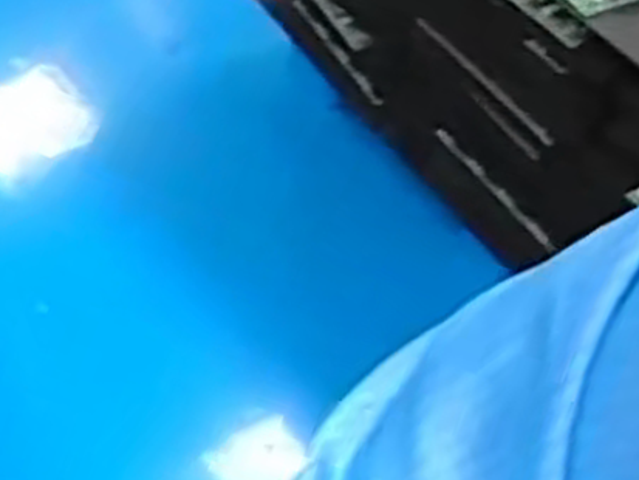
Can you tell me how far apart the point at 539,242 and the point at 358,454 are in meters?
1.28

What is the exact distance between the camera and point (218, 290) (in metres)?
2.45

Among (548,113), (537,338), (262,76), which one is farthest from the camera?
(262,76)

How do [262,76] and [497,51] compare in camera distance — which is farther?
[262,76]

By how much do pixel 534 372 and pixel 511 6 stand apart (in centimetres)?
124.6

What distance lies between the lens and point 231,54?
231.5cm

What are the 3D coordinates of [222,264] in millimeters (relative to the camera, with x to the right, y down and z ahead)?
(-192, 47, 2421)

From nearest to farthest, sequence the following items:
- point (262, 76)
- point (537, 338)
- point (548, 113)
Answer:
point (537, 338) → point (548, 113) → point (262, 76)

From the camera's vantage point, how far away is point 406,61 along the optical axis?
5.885ft

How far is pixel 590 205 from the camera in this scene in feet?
5.04

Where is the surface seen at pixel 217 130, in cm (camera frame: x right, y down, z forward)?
(-20.0, -21.3, 240.6)

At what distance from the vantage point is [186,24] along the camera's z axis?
2.56 m

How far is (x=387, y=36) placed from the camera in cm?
180.4

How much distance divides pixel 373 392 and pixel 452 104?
1326 mm

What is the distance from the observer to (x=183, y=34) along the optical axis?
2573mm

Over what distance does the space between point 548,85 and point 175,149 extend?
1.24 m

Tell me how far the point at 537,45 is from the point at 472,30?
0.13m

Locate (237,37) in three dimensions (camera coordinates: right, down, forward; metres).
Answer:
(-0.152, -0.373, 2.279)

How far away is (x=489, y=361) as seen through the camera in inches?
12.96

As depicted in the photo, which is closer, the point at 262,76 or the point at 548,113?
the point at 548,113

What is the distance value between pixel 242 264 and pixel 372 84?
593mm

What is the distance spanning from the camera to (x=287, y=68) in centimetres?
211.7

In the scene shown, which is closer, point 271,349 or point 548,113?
point 548,113
